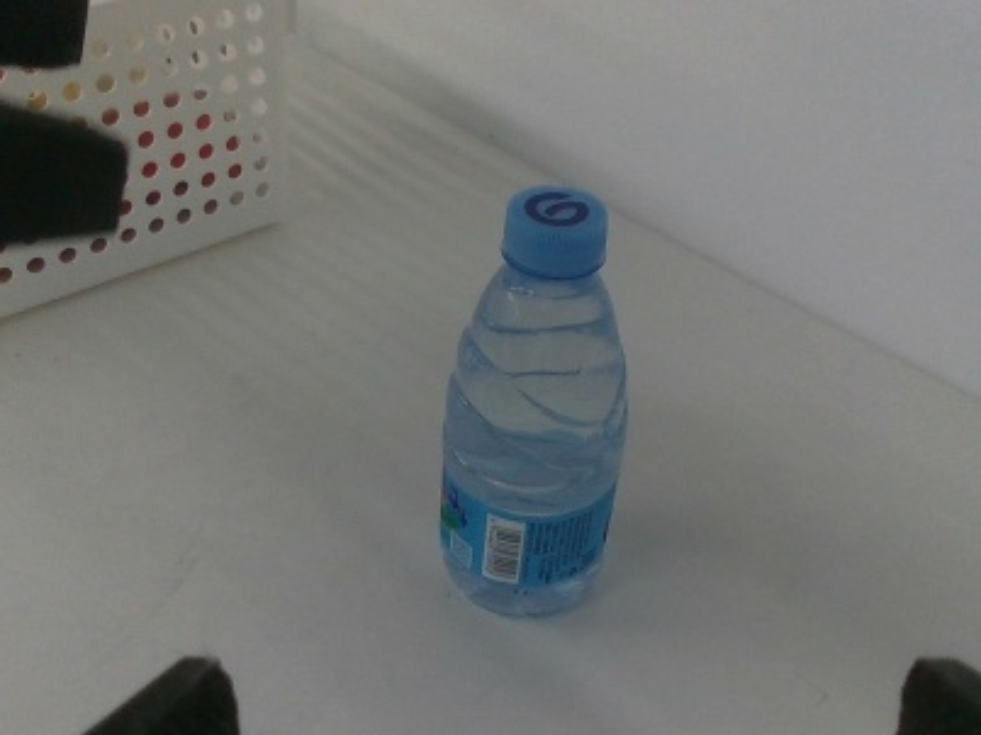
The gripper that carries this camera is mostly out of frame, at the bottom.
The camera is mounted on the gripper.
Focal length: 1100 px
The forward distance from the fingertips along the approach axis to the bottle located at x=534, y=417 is 9 in.
